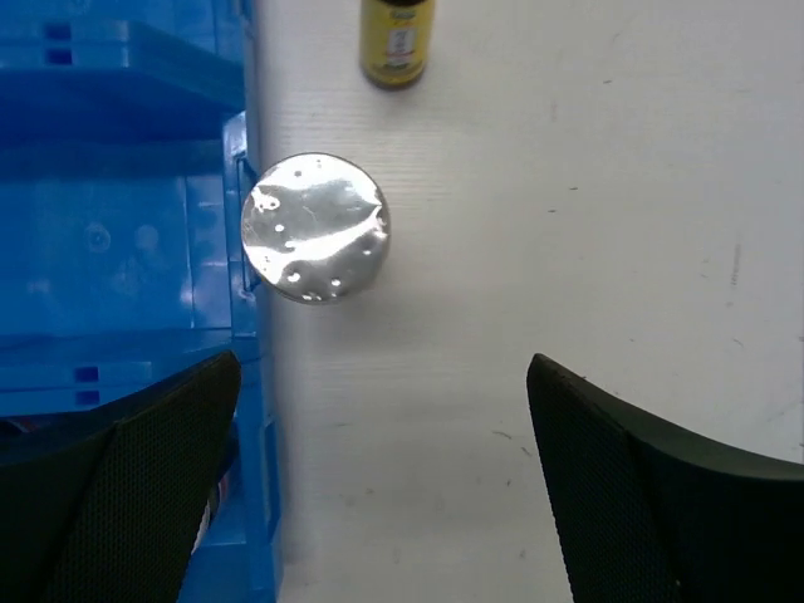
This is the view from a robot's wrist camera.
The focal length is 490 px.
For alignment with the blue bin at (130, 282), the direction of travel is left.
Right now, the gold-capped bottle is 18.6 cm from the gripper tips.
